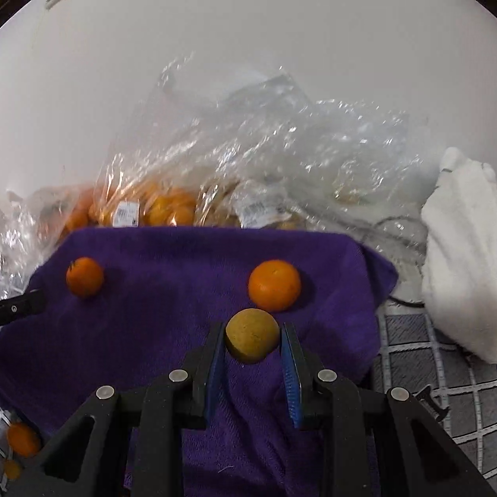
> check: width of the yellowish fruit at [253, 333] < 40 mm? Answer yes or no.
yes
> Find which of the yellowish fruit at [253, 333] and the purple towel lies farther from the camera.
the purple towel
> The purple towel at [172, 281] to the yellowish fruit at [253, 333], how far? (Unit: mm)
132 mm
